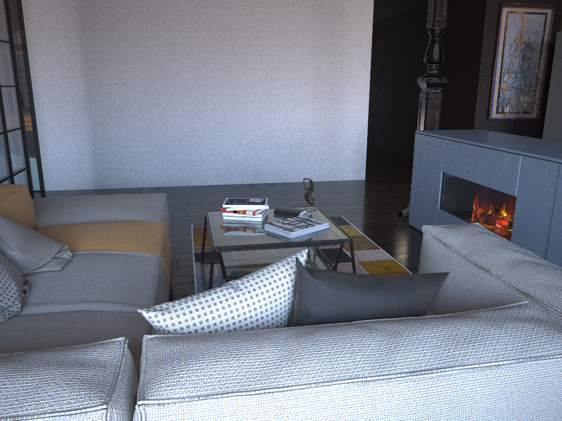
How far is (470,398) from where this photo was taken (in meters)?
1.03

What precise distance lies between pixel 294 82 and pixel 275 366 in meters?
5.29

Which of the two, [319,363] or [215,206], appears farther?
[215,206]

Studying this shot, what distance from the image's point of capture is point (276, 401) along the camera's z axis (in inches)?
37.7

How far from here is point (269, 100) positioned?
19.5 feet

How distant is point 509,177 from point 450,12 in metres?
4.94

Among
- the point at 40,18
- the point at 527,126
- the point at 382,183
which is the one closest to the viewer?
the point at 40,18

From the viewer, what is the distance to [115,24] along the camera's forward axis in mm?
5396

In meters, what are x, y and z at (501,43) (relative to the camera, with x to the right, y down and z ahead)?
(2.84, -2.19, 6.26)

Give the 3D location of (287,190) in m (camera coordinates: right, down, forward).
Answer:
(0.08, -0.27, 5.76)

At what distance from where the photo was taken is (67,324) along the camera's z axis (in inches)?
66.0

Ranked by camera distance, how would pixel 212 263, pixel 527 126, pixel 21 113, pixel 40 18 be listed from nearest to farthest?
pixel 212 263 → pixel 21 113 → pixel 40 18 → pixel 527 126

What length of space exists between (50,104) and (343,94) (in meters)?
3.45

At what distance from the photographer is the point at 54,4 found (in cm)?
523

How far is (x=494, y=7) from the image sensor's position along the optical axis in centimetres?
618

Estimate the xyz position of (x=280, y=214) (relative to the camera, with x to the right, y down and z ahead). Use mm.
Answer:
(-5, 3, 3113)

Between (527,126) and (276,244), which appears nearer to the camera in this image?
(276,244)

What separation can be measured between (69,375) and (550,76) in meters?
7.25

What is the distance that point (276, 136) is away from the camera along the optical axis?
239 inches

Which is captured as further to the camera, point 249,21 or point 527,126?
point 527,126

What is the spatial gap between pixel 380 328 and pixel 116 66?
17.1 ft

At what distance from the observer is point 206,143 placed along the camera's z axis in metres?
5.92

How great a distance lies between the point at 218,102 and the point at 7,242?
13.4 feet
